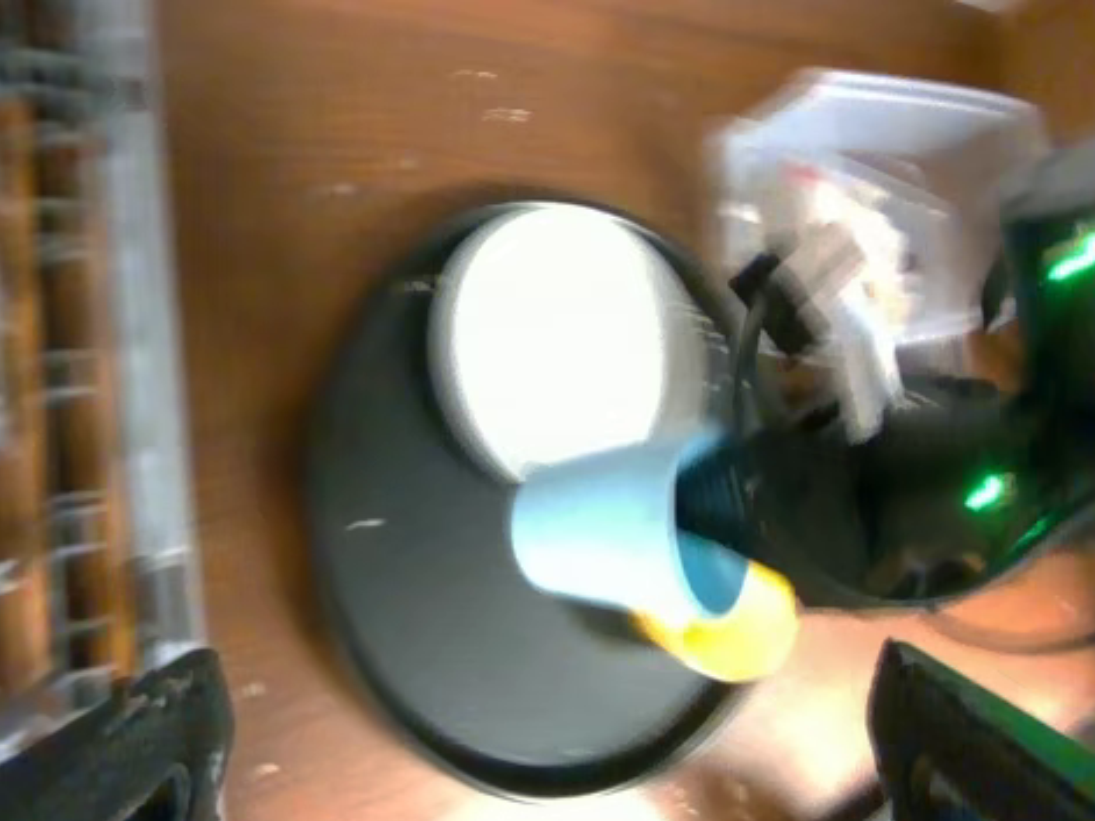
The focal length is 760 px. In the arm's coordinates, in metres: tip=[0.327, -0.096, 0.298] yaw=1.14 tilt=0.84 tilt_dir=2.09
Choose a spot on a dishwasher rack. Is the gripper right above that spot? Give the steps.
Dishwasher rack: pixel (8, 584)
Going straight down, the gripper lands at: (190, 596)
Offset right in the picture ≈ -0.070 m
Offset up in the picture ≈ 0.005 m
Picture right, in the arm's axes = (cos(yaw), sin(yaw)) = (cos(1.14), sin(1.14)) = (0.418, 0.909)
Picture up, in the arm's axes = (-sin(yaw), cos(yaw)) = (-0.909, 0.418)
Move = offset right * picture right + offset up * picture up = -0.070 * (0.418, 0.909) + 0.005 * (-0.909, 0.418) = (-0.034, -0.062) m
Goal = tip + move = (0.327, -0.096) + (-0.034, -0.062) = (0.293, -0.158) m
Distance to move = sqrt((-0.034)^2 + (-0.062)^2) = 0.071 m
Lined up (within 0.02 m)? 0.071 >= 0.02, so no
